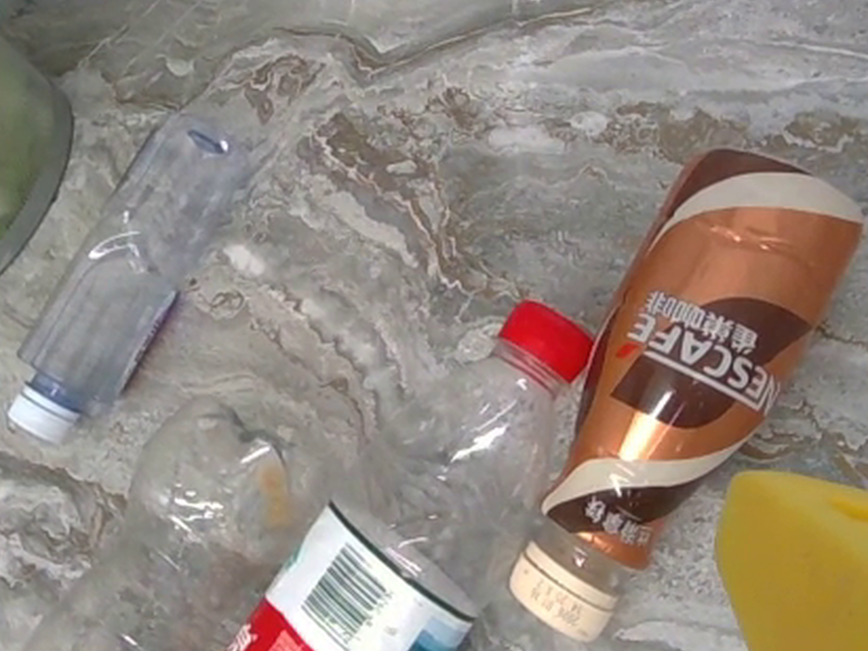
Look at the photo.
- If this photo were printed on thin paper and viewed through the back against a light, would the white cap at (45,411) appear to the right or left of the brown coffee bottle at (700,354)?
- right
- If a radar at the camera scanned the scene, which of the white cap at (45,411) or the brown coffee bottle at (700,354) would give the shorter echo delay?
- the brown coffee bottle
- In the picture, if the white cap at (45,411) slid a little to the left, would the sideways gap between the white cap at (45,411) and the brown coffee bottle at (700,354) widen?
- yes
